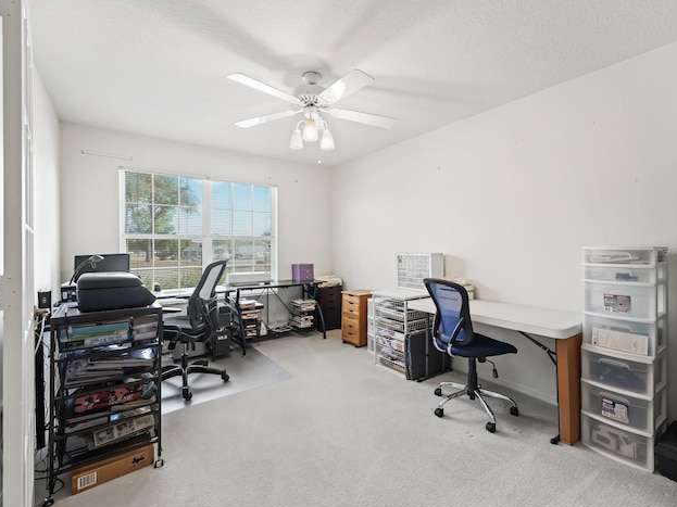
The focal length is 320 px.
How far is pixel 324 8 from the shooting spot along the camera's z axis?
175cm

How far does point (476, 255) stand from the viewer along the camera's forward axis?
323 cm

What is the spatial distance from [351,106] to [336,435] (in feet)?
8.92

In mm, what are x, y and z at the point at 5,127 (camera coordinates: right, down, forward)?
(-1152, -437, 1133)

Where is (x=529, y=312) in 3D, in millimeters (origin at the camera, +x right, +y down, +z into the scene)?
(1530, 469, 2585)

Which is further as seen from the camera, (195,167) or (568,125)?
(195,167)

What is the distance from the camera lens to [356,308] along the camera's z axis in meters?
4.15

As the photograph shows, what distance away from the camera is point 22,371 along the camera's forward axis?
1.19 meters

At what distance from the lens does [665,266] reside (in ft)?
6.56

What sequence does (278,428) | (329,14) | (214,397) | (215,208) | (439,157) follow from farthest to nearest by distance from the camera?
(215,208) > (439,157) > (214,397) > (278,428) > (329,14)

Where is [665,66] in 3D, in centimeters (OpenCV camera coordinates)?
(212, -121, 208)

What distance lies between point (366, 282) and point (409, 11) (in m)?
3.38

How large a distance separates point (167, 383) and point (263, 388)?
0.93 meters

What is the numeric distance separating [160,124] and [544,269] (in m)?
3.98

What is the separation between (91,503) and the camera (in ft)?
5.37

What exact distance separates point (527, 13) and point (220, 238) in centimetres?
394

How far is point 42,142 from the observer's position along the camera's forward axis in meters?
2.52

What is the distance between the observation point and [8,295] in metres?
1.14

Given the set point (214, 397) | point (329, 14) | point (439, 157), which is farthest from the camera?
point (439, 157)

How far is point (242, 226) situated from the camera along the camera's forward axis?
467 centimetres

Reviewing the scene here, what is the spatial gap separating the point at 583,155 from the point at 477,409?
2.12 m

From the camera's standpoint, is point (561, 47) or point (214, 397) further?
point (214, 397)
